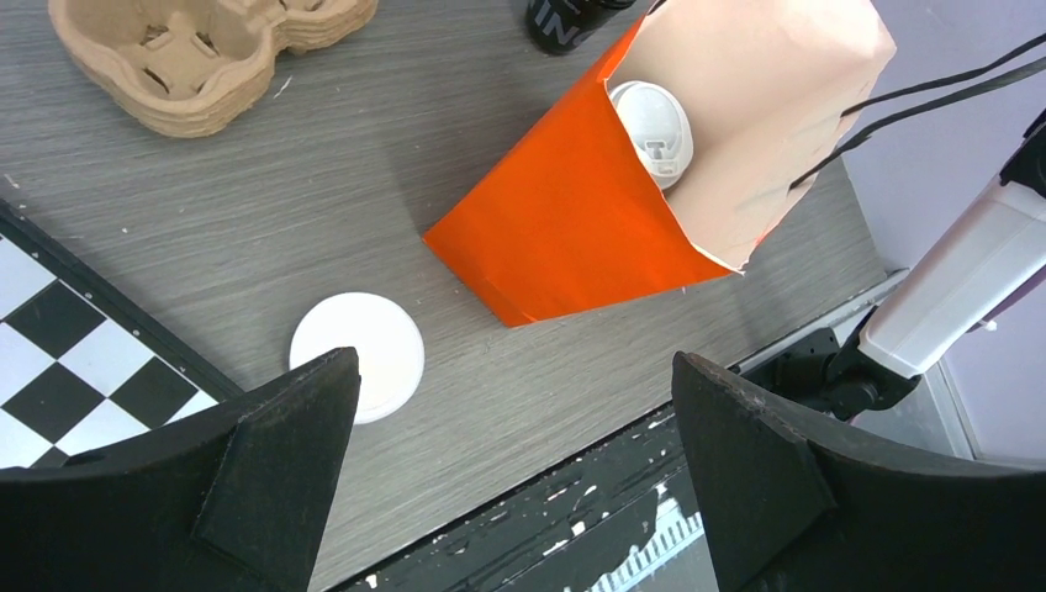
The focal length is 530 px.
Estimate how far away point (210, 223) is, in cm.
38.7
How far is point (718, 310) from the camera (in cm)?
58.4
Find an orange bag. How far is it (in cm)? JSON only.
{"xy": [564, 239], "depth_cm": 31.4}
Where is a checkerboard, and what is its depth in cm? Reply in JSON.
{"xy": [93, 389], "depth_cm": 32.5}
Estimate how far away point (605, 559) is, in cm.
47.2
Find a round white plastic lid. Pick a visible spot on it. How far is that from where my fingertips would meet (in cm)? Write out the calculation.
Where the fingertips would meet: pixel (513, 363), depth ≈ 14.9 cm
Round white plastic lid: pixel (358, 320), depth ≈ 37.8 cm
Ahead = object depth − fingertip depth = 37.8 − 14.9 = 22.9 cm
Right of the fingertips ≈ -11.4 cm
Down from the fingertips ≈ -0.3 cm
Distance = √(ahead² + right² + down²) = √(22.9² + (-11.4)² + (-0.3)²) = 25.6 cm
